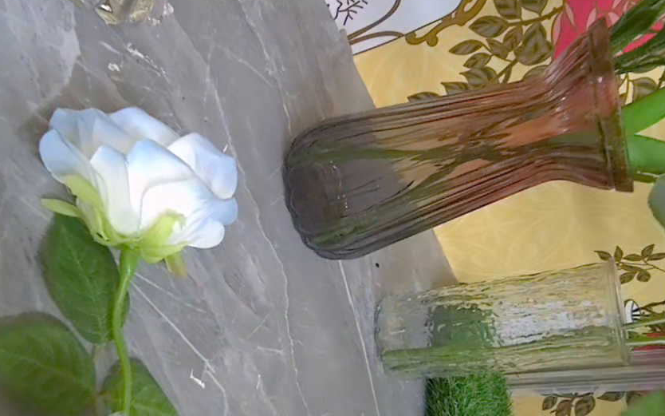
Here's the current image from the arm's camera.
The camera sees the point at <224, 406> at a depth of 12 inches.
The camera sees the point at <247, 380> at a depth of 13 inches.
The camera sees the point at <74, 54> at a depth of 10 inches.
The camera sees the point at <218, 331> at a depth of 12 inches.
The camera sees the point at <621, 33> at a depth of 13 inches.
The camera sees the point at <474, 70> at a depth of 25 inches.
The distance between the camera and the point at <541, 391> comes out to 36 inches.
